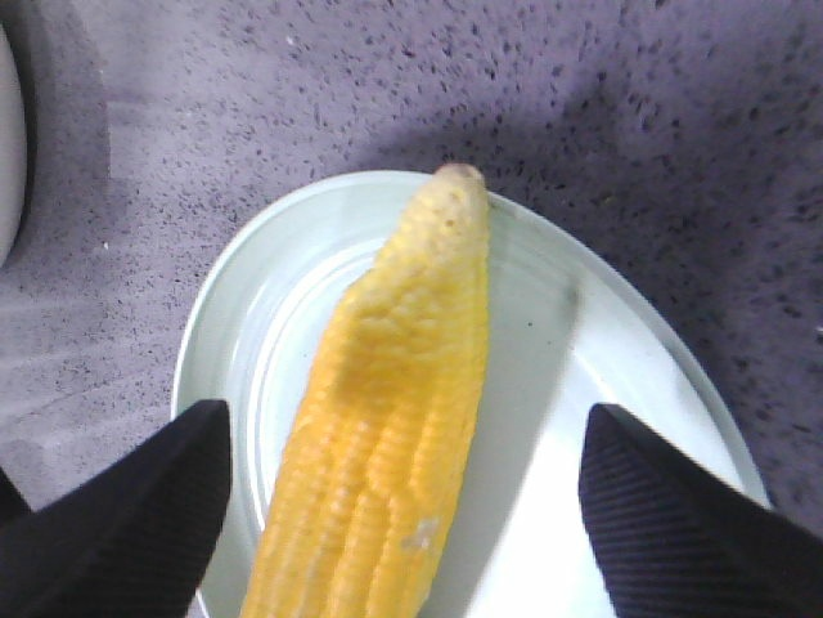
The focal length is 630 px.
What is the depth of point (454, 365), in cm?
13.0
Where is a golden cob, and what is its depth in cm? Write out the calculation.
Location: (369, 477)
Opposite edges: (308, 379), (474, 423)
Apparent size = sqrt((474 - 308)^2 + (423 - 379)^2) = 172 px
Real size: about 4.0 cm
Distance = focal length * real size / apparent size = 630 * 4.0 / 172 = 14.7 cm
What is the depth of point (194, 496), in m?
0.098
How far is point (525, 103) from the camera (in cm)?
16.2
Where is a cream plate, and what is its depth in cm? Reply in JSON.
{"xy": [579, 340], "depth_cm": 15.1}
